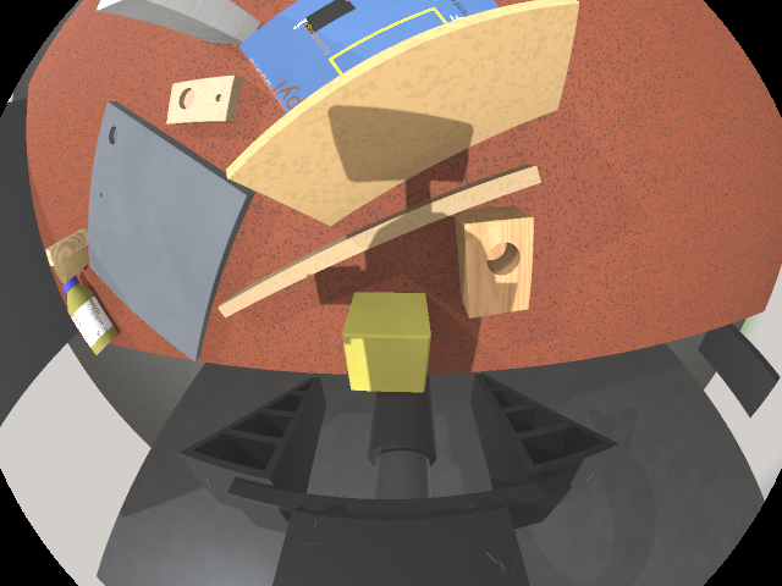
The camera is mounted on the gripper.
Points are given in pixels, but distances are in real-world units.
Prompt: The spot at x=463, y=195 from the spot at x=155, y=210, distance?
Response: 236 mm

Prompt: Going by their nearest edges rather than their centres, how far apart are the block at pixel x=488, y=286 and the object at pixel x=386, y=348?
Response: 26 mm

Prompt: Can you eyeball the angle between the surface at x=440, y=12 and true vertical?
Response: 90 degrees

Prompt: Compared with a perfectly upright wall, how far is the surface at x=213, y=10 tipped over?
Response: 0 degrees

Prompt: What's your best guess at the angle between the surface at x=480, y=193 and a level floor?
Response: 1 degree

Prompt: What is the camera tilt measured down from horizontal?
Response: 60 degrees

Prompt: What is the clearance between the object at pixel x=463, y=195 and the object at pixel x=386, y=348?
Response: 29 mm

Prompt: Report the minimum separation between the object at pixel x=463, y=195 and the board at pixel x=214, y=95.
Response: 111 mm

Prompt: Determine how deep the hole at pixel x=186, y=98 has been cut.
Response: 6 mm

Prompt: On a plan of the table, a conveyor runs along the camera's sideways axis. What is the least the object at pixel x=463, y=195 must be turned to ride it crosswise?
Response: 61 degrees

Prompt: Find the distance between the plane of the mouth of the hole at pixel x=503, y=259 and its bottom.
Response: 23 mm

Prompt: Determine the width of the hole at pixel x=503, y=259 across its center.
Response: 21 mm

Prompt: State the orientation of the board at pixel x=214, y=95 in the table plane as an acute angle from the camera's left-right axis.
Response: 14 degrees

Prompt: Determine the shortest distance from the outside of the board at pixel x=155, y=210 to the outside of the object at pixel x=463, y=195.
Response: 11 mm

